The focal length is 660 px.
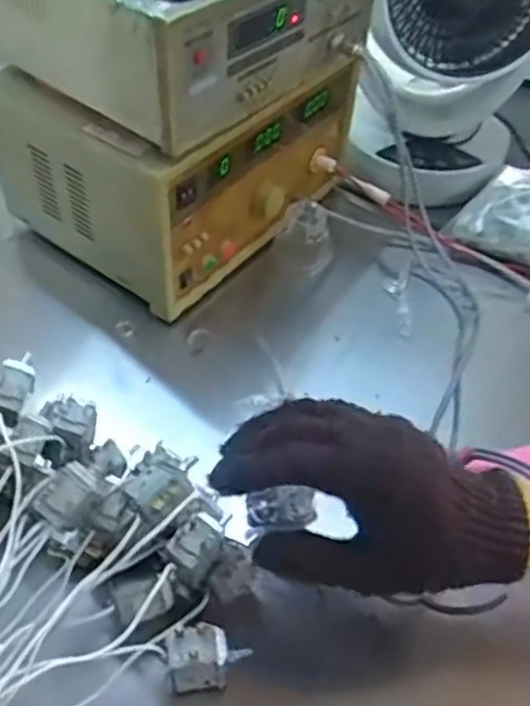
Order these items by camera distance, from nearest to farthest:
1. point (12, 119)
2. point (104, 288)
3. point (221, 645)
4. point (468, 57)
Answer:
point (221, 645) → point (12, 119) → point (104, 288) → point (468, 57)

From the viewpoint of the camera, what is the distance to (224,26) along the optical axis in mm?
490

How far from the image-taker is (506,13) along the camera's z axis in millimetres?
735

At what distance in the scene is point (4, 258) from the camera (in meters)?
0.717

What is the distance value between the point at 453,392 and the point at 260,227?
0.816 feet

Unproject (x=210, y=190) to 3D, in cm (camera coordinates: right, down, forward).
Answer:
(-5.1, -15.1, 60.9)

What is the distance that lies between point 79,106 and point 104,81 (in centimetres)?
6.2

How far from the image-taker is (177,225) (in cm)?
59.1

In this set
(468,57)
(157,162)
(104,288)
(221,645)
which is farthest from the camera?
(468,57)

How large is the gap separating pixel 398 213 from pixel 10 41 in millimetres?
443

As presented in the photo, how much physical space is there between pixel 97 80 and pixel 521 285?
0.472 metres

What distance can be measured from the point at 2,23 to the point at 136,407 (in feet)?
1.222

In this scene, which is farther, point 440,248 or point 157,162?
point 440,248

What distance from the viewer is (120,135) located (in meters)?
0.551

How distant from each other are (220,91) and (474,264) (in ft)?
1.188

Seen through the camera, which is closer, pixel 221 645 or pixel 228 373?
pixel 221 645

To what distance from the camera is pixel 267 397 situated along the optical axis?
0.600m

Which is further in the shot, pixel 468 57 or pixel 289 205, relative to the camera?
pixel 468 57

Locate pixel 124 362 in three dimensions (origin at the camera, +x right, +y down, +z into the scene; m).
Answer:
(-0.138, 0.009, 0.638)

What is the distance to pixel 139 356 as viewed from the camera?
0.631m

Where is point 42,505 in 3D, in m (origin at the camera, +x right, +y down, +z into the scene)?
(-0.134, 0.091, 0.392)

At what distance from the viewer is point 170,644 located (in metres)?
0.412

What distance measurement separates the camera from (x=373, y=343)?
66.6cm
